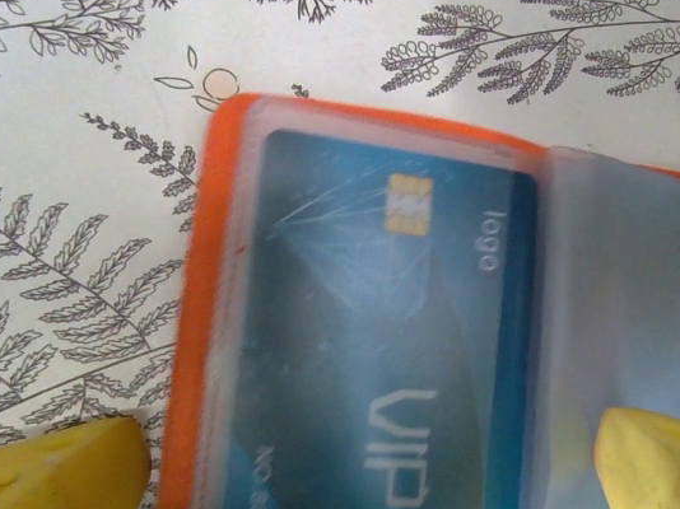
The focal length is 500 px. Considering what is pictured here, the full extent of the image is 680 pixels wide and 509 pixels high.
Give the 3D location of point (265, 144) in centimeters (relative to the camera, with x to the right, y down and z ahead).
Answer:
(-1.3, -1.9, 8.6)

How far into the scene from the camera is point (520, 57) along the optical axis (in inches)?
4.50

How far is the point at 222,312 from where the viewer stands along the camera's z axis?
8.5 cm

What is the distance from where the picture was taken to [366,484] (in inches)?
3.24

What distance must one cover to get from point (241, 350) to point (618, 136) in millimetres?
98

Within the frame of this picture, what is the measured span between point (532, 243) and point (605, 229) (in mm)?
17

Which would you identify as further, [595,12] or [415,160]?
[595,12]

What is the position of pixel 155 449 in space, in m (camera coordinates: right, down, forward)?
(-0.035, 0.038, 0.096)

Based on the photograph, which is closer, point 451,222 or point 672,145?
point 451,222

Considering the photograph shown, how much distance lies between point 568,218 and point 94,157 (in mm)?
95

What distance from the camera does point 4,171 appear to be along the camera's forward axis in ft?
0.329

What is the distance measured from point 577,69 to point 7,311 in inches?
5.27

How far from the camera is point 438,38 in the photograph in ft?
0.371

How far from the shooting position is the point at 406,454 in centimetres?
8.3

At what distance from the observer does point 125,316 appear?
0.099 metres

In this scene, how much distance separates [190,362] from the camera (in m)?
0.091

